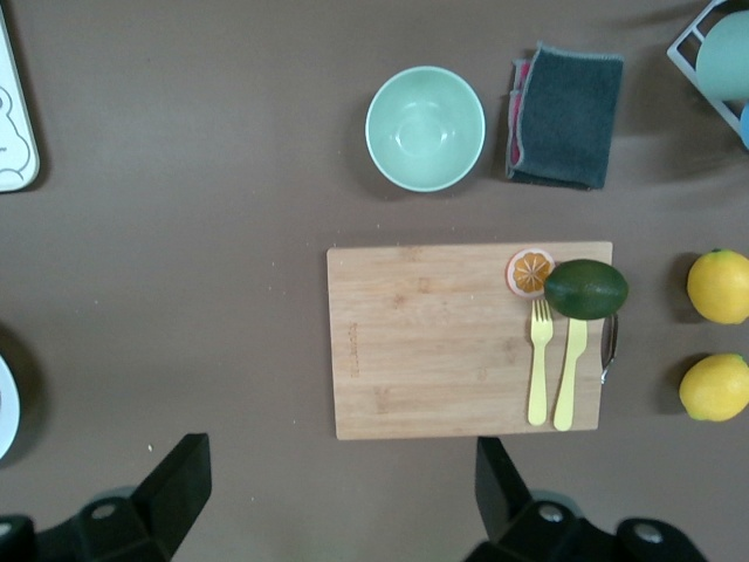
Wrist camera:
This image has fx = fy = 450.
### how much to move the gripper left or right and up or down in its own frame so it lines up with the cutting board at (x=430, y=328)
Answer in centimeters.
right 7.7 cm, then down 3.7 cm

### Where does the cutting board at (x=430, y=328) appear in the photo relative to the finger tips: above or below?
above

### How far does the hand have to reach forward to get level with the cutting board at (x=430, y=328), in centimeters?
37.1 cm

